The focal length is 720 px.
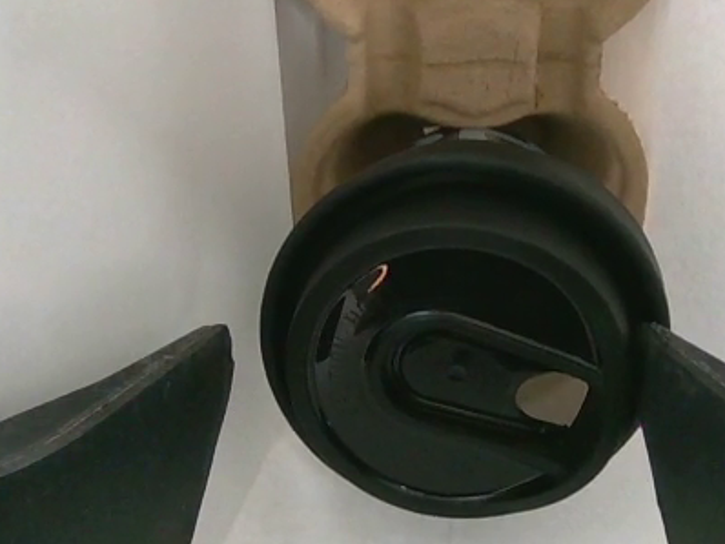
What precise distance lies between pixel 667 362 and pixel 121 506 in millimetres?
91

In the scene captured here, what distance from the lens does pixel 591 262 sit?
13.2 centimetres

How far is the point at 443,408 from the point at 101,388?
0.225 feet

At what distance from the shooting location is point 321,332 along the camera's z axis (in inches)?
5.64

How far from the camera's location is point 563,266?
4.99 inches

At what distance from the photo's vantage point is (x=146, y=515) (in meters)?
0.112

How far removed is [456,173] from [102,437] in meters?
0.076

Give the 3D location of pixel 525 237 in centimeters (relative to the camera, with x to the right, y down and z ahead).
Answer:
(2.9, -0.6, 12.7)

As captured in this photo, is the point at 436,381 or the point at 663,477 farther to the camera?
the point at 436,381

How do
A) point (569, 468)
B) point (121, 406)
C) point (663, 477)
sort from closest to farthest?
point (121, 406) < point (663, 477) < point (569, 468)

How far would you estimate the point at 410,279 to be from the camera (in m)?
0.136

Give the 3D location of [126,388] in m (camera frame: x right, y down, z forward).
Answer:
(-0.034, 0.017, 0.109)

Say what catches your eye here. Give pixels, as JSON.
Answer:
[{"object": "white-walled paper bag", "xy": [71, 79]}]

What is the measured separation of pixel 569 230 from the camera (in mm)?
135

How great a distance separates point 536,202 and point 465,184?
0.014 m

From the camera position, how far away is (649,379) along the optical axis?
132 mm

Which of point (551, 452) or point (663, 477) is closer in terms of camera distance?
point (663, 477)

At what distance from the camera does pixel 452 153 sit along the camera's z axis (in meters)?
0.137
